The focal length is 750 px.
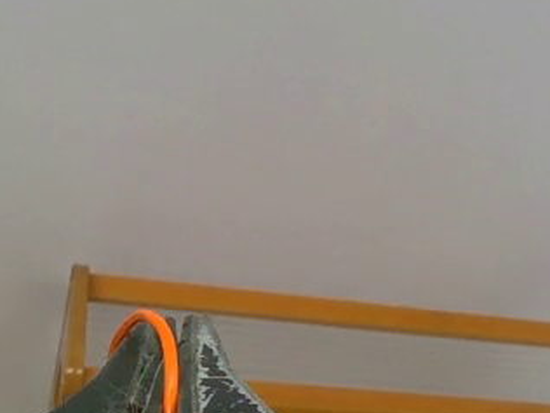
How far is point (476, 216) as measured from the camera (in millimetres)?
634

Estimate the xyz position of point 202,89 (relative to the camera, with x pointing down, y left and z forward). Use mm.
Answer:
(-78, 49, 498)

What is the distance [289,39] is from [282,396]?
0.763ft

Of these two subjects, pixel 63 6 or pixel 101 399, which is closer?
pixel 101 399

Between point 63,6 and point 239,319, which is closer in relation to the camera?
point 63,6

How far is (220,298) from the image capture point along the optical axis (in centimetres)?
54.6

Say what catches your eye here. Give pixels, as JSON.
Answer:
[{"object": "orange strand", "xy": [171, 377]}]

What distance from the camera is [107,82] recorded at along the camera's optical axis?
0.478 metres

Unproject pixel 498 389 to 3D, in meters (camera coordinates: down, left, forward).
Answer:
(0.147, -0.179, 0.619)

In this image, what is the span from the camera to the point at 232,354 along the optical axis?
0.548m

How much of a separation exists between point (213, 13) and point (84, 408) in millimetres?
401

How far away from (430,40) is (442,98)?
51mm

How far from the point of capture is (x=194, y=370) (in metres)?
0.108

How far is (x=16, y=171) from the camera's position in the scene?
505mm

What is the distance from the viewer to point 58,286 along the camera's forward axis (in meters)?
0.578

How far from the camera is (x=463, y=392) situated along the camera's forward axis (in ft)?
2.013

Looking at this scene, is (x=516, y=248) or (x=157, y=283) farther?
(x=516, y=248)

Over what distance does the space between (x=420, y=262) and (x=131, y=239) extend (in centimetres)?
25.0
